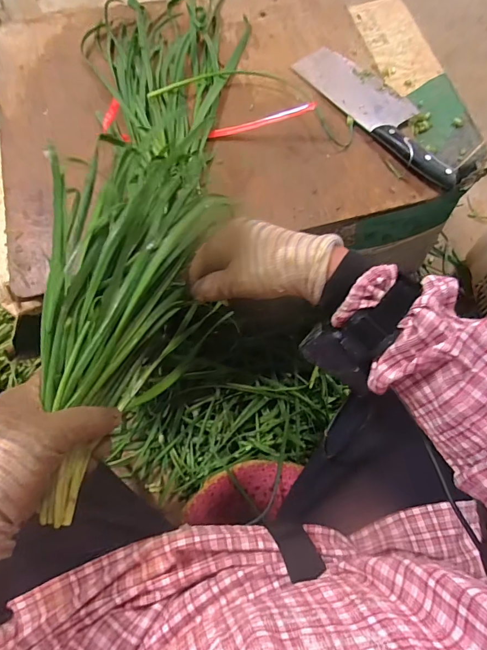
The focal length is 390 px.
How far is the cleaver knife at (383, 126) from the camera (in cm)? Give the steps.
Edge pixels: (307, 56), (457, 184)
Physical span across the view: about 25.3 cm
Span in pixels = sqrt((457 - 307)^2 + (184 - 56)^2) = 197 px
Depth = focal length * physical span / span in pixels = 390 * 25.3 / 197 = 50.1 cm
